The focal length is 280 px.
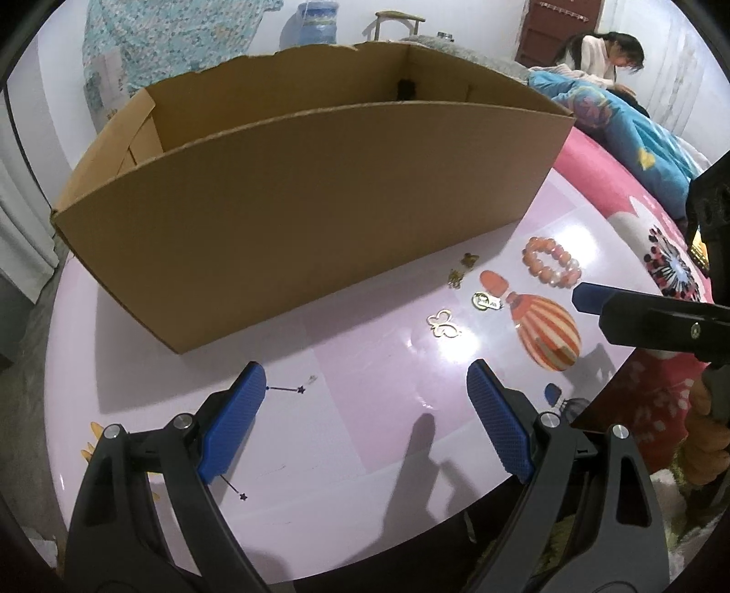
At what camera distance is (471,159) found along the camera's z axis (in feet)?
0.410

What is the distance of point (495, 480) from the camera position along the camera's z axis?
11.4 cm

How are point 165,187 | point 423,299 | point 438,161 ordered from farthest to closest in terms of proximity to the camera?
point 423,299, point 438,161, point 165,187

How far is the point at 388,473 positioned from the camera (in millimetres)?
116

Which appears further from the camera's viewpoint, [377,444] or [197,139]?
[197,139]

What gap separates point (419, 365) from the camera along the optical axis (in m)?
0.150

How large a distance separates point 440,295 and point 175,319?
154mm

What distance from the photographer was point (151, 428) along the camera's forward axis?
0.110 metres

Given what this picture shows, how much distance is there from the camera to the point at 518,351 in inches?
6.20

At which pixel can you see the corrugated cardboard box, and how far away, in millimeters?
(296,204), 100 millimeters

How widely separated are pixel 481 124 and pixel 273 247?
0.110m

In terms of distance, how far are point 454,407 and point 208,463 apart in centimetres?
12.2

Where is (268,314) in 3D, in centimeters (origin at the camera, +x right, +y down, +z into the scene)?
(-5.6, 1.4, 15.2)

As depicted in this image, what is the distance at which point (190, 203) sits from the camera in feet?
0.247

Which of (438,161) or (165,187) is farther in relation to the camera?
(438,161)

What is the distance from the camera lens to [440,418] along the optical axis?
134 mm

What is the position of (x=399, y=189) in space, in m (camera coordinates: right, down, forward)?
(0.015, -0.046, 0.121)

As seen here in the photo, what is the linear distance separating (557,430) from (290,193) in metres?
0.120
